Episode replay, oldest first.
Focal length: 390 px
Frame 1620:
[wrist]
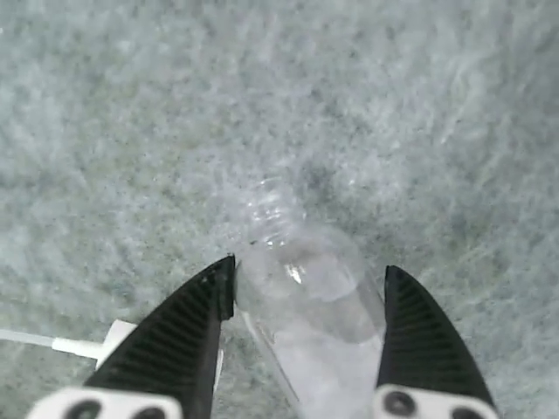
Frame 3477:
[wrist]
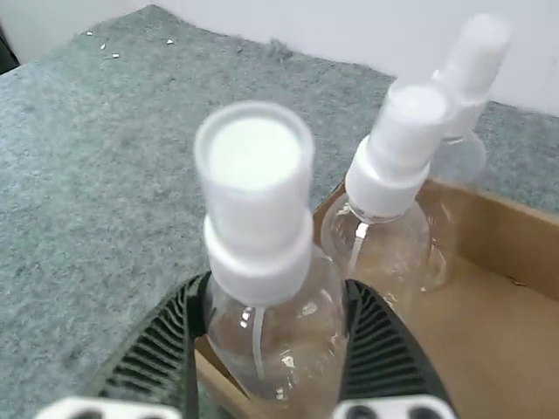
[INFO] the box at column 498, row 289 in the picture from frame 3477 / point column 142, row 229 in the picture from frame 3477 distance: 238 millimetres
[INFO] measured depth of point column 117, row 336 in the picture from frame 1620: 140 millimetres
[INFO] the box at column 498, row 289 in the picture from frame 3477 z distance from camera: 230 millimetres
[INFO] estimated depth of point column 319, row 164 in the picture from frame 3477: 326 millimetres
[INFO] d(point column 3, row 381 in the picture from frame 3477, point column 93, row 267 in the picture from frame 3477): 81 millimetres
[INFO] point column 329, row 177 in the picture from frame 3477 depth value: 314 millimetres
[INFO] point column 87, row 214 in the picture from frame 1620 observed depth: 133 millimetres
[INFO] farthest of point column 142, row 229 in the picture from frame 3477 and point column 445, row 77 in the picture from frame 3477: point column 142, row 229 in the picture from frame 3477
